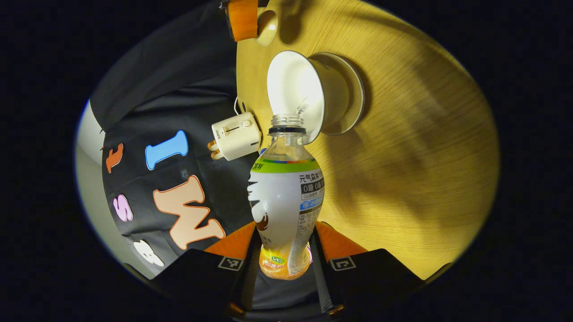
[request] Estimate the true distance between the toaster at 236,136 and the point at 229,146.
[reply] 5.4 centimetres
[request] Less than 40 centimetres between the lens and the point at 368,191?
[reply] yep
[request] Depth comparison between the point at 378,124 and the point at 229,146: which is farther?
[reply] the point at 229,146
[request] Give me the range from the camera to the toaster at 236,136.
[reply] 48.1 centimetres
